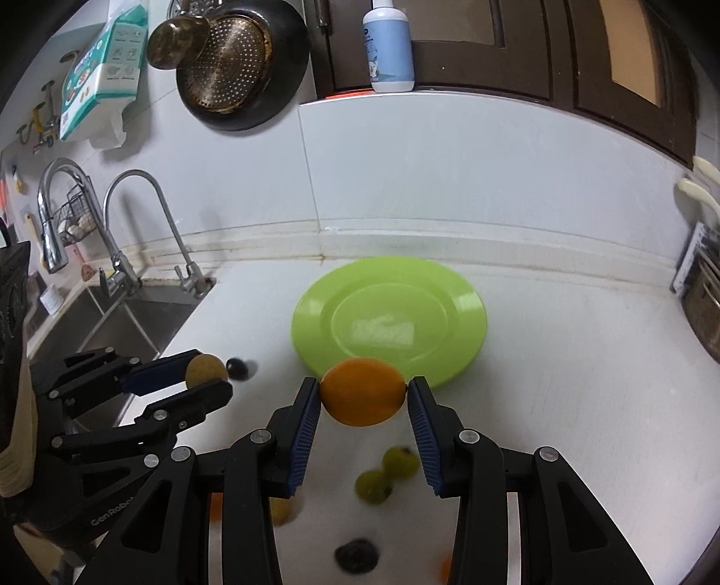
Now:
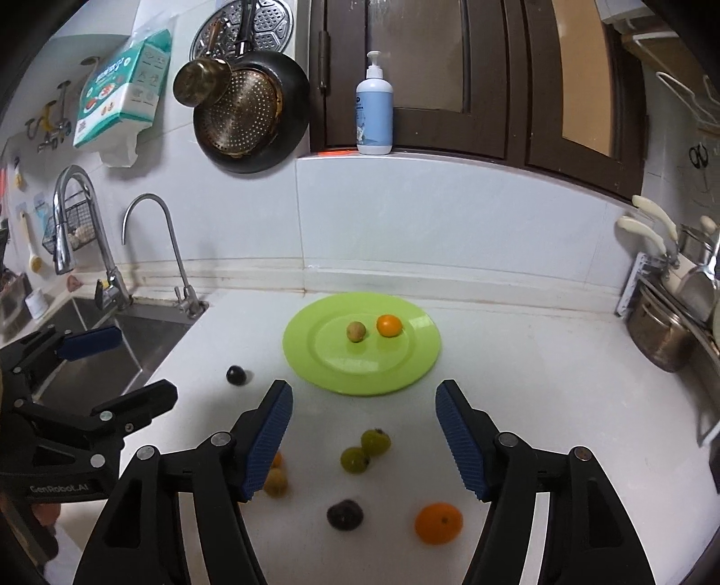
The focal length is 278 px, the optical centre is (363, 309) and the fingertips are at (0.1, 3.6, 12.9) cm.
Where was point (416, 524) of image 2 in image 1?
[442, 569]
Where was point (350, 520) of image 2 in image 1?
[362, 564]
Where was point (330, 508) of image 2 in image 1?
[339, 549]
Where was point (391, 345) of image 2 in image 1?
[426, 322]
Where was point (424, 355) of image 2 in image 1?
[468, 335]
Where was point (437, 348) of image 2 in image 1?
[483, 326]
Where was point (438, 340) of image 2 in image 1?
[483, 315]
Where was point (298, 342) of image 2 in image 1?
[311, 322]
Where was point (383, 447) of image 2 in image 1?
[409, 469]
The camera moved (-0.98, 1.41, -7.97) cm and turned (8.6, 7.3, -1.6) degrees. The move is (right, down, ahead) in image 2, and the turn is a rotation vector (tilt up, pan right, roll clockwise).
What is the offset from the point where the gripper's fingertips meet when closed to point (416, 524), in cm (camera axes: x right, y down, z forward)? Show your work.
In image 1: (442, 569)
Lens distortion: too large to triangulate
Estimated depth ≈ 17.7 cm
Right of the camera ≈ 4.4 cm
Down from the camera ≈ 17.9 cm
From the fingertips = (right, down, depth) - fingertips = (4.4, 17.9, 17.7) - (0.1, 3.6, 12.9) = (4.3, 14.3, 4.8) cm
Between the fingers? no
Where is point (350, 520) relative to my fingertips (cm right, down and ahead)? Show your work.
In image 1: (362, 564)
Lens distortion: too large to triangulate
Estimated depth ≈ 17.8 cm
Right of the camera ≈ -1.1 cm
Down from the camera ≈ 17.2 cm
From the fingertips = (right, down, depth) - fingertips = (-1.1, 17.2, 17.8) - (0.1, 3.6, 12.9) = (-1.2, 13.6, 4.9) cm
Between the fingers? no
